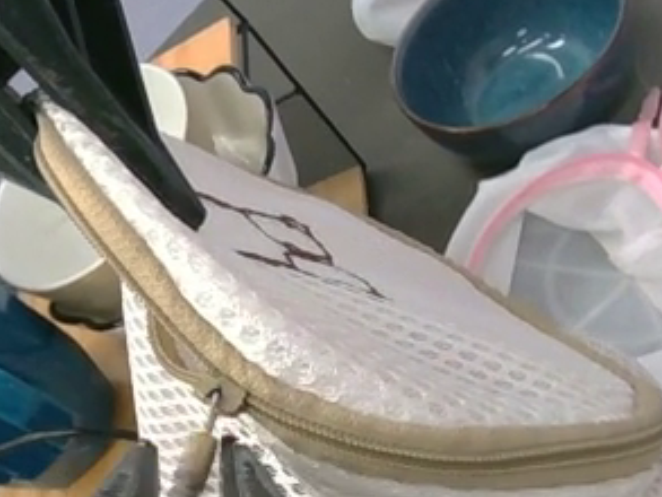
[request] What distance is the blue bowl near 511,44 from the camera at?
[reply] 0.612m.
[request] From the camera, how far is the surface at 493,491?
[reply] 0.149m.
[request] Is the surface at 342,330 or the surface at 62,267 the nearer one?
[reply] The surface at 342,330.
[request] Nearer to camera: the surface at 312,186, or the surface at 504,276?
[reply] The surface at 504,276.
